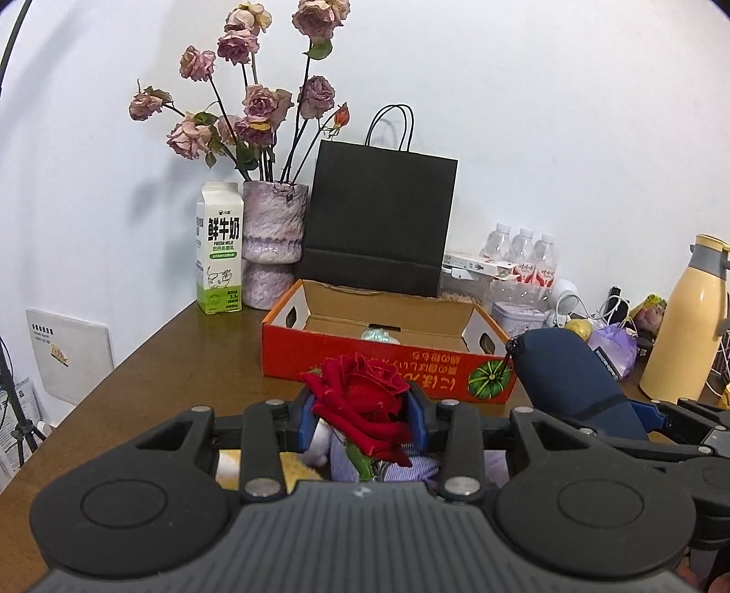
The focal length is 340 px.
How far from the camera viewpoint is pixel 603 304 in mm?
774

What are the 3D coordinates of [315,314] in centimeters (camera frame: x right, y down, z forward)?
(-8.7, 1.9, 61.9)

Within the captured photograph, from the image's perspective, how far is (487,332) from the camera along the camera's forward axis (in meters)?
0.520

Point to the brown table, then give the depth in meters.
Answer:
(183, 356), 0.419 meters

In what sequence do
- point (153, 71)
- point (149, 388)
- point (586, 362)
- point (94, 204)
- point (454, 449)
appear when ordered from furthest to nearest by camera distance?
1. point (94, 204)
2. point (153, 71)
3. point (149, 388)
4. point (586, 362)
5. point (454, 449)

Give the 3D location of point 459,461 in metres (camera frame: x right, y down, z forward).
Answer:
(0.022, 0.036, 0.070)

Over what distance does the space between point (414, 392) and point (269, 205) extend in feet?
1.678

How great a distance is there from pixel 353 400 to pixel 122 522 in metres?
0.096

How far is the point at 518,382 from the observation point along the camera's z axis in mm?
474

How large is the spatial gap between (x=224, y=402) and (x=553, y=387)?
1.056ft

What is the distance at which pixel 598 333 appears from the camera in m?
0.543

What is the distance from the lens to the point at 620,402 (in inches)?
5.85

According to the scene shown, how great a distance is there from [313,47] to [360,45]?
282mm

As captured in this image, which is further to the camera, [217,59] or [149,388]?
[217,59]

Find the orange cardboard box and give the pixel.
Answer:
(335, 346)

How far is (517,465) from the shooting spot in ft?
0.256

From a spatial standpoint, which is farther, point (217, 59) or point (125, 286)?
point (125, 286)

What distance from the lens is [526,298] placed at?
707mm

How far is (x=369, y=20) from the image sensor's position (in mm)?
555
